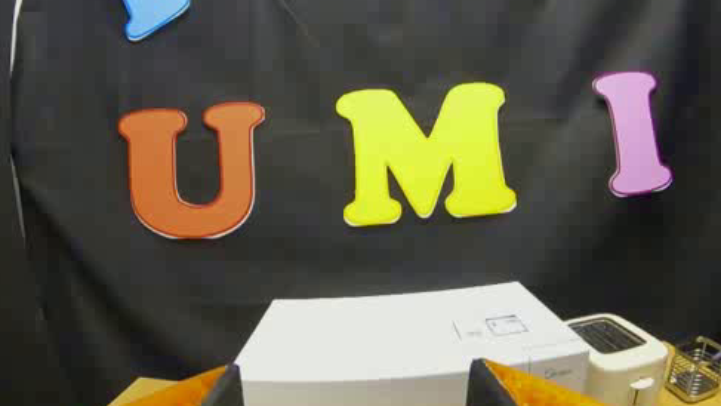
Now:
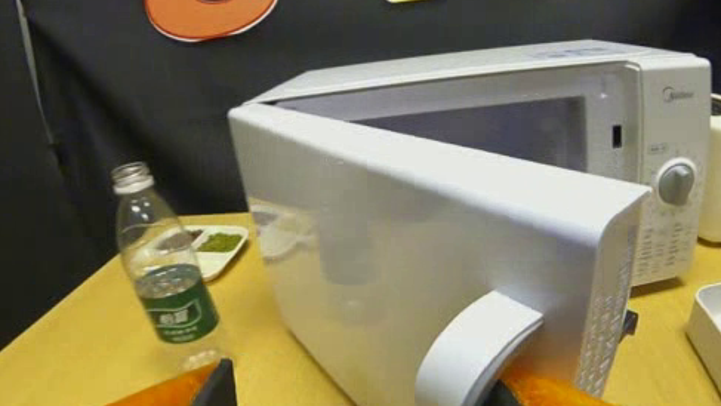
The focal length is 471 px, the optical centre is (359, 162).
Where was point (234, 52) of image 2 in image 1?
[210, 252]
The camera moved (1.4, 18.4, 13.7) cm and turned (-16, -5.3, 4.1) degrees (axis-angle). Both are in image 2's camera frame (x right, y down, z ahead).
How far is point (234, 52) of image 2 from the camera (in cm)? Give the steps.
In image 1: (210, 252)
Lens distortion: too large to triangulate
Depth by eye ≈ 79.3 cm
